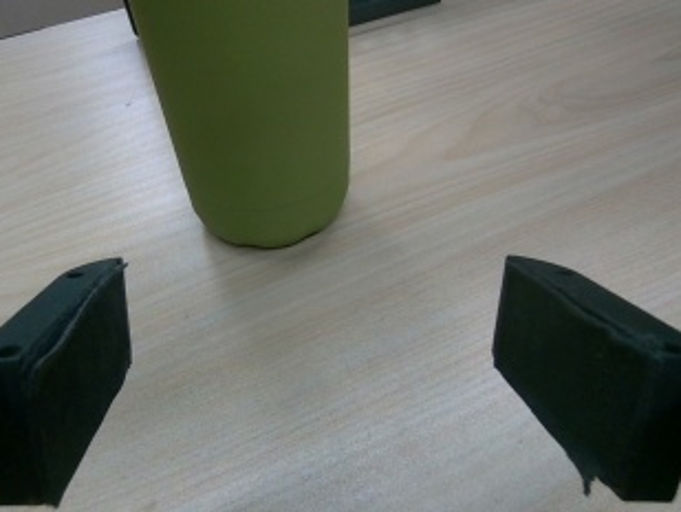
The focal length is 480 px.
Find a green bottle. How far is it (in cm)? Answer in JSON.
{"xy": [245, 40], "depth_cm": 14.1}
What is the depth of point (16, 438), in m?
0.07
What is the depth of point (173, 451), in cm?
14.3
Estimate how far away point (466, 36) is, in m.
0.33
